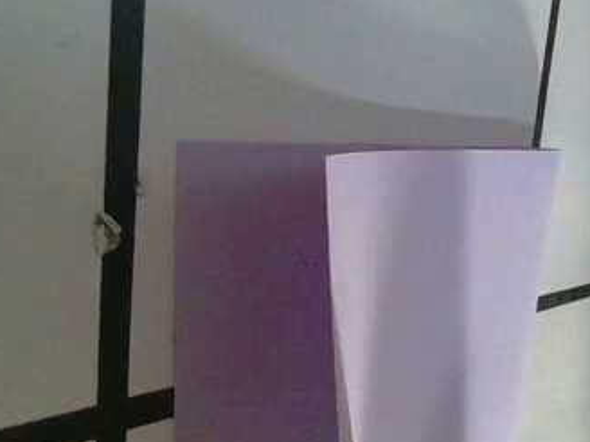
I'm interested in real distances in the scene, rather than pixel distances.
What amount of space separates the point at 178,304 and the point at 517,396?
10.5cm

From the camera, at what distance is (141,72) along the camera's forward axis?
3.01 inches

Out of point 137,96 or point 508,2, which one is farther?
point 508,2

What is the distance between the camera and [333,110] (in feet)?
0.327

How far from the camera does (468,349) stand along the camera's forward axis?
136 mm

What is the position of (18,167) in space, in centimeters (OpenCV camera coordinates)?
(-2.5, -0.5, 6.8)

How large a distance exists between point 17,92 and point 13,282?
1.8 cm

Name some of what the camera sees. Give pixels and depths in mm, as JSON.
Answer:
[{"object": "paper", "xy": [441, 336], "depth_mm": 126}]

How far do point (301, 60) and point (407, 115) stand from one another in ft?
0.084

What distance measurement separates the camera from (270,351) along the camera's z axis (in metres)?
0.097

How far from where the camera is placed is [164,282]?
0.082 m

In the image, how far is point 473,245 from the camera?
0.130 meters

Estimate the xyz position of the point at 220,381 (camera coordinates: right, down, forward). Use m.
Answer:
(-0.009, 0.021, 0.091)

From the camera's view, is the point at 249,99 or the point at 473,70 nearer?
the point at 249,99

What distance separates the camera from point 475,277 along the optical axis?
0.436ft

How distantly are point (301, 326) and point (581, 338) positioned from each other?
0.391 ft

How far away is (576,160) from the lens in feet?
0.543

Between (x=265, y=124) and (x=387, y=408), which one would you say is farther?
(x=387, y=408)
